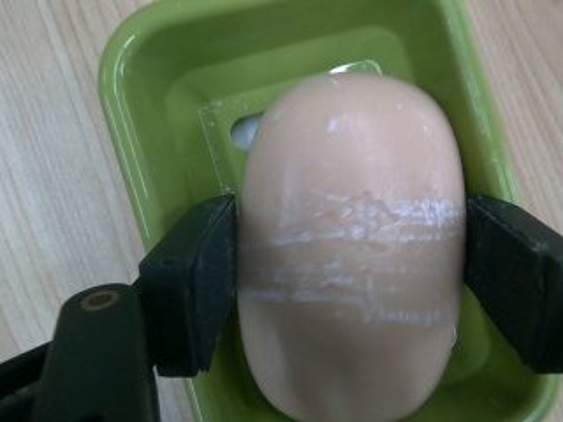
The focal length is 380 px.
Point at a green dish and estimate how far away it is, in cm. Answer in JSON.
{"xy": [204, 57], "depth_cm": 10.8}
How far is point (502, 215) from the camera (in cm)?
7.9
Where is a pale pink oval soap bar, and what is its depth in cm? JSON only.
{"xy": [352, 201], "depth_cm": 7.8}
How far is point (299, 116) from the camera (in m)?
0.08
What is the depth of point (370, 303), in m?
0.08
